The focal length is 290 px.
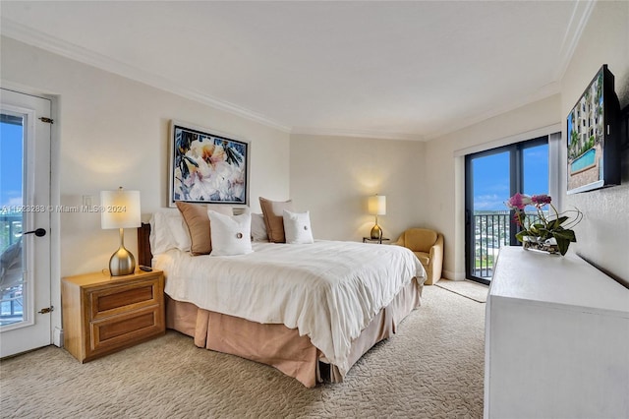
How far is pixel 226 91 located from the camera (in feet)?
10.8

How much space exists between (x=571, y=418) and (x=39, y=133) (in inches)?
140

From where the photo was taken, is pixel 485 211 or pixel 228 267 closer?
pixel 228 267

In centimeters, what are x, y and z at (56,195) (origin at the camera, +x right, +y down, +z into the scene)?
(-212, -12, 234)

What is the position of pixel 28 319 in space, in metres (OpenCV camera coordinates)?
(-2.26, 0.86, 2.25)

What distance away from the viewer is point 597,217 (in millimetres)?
1650

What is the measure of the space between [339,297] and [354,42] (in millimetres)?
1942

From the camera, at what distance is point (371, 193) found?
5.02 m

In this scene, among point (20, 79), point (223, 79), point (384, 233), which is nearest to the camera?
point (20, 79)

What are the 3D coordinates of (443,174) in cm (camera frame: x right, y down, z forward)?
(214, -58, 473)

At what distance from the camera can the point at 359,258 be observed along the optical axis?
2441mm

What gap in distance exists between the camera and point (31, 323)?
226 centimetres

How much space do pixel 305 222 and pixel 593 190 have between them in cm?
254

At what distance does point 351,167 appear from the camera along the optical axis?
4.92 m

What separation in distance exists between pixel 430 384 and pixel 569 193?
1630mm

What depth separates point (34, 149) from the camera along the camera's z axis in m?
2.28

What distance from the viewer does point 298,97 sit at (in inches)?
136

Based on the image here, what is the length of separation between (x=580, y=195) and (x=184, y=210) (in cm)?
321

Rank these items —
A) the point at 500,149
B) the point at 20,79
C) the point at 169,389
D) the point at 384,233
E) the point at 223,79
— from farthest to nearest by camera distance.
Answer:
the point at 384,233
the point at 500,149
the point at 223,79
the point at 20,79
the point at 169,389

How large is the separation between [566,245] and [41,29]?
392 cm

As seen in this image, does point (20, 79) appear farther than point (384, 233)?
No

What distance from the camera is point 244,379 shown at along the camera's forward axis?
191 cm
